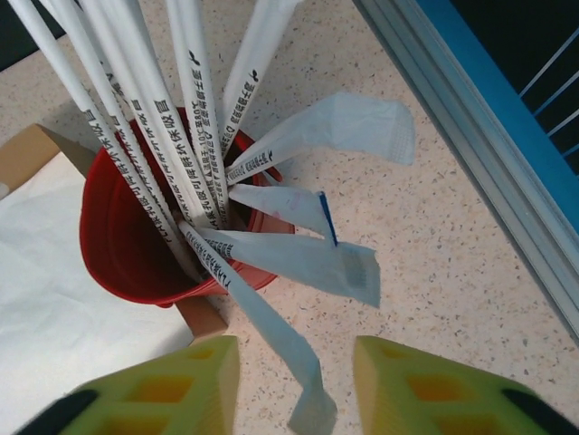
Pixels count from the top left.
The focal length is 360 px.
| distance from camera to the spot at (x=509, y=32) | 247 mm |
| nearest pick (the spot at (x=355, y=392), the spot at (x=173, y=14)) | The spot at (x=173, y=14) |
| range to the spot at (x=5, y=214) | 290 mm |
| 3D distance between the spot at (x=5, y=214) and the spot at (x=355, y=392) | 310 mm |
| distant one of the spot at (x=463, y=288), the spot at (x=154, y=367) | The spot at (x=463, y=288) |
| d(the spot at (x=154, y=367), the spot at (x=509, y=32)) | 301 mm |
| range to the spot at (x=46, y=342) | 262 mm |
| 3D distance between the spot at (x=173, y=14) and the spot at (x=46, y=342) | 259 mm |
